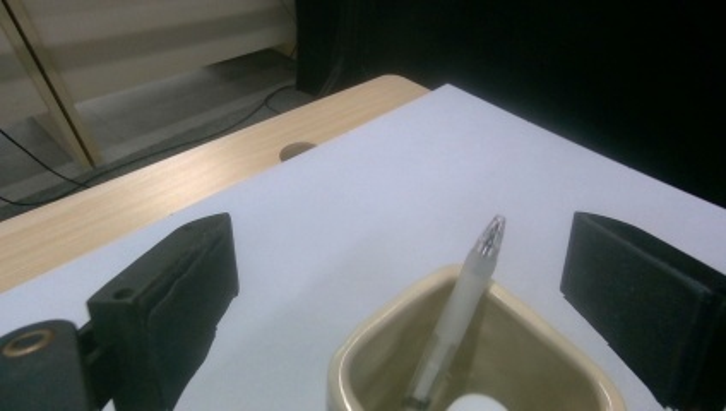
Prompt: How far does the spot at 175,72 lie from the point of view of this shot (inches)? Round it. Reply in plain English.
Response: The spot at 175,72 lies at roughly 54in from the camera.

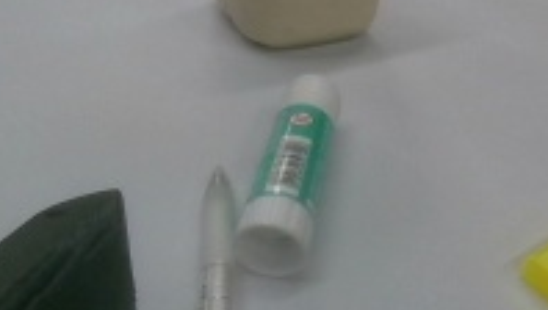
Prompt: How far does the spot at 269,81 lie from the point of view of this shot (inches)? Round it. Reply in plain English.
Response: The spot at 269,81 lies at roughly 12in from the camera.

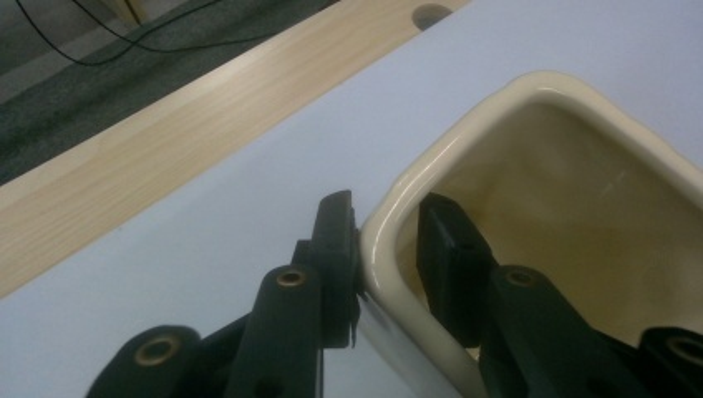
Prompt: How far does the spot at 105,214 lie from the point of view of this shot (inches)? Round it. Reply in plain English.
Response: The spot at 105,214 lies at roughly 11in from the camera.

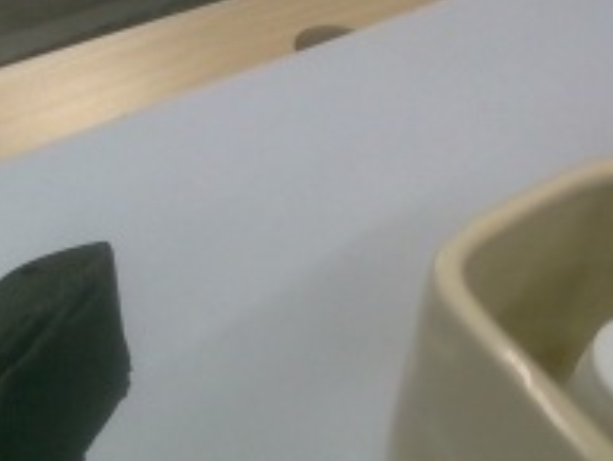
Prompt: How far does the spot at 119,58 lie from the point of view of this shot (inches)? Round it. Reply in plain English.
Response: The spot at 119,58 lies at roughly 17in from the camera.

